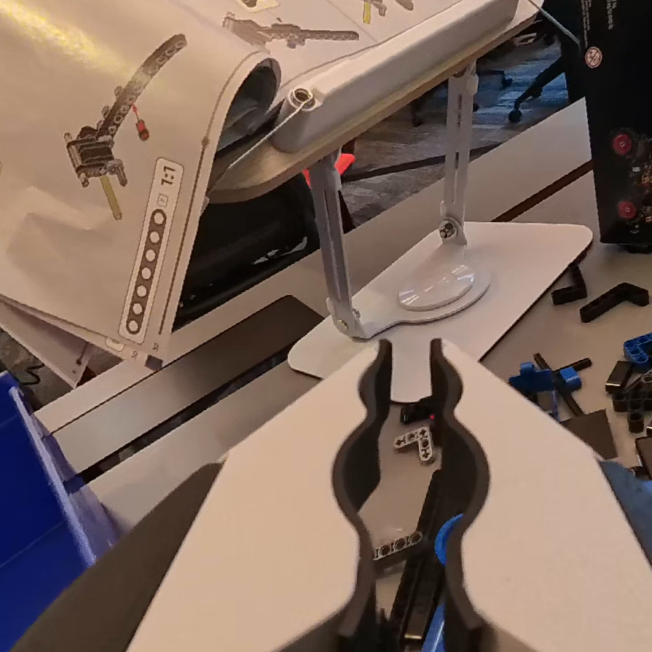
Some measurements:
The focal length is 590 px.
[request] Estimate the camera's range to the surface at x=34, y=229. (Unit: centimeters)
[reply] Close to 29.7 cm.
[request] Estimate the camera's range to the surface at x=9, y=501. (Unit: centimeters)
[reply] Close to 39.2 cm.
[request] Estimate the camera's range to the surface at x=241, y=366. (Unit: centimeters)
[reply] Close to 50.4 cm.
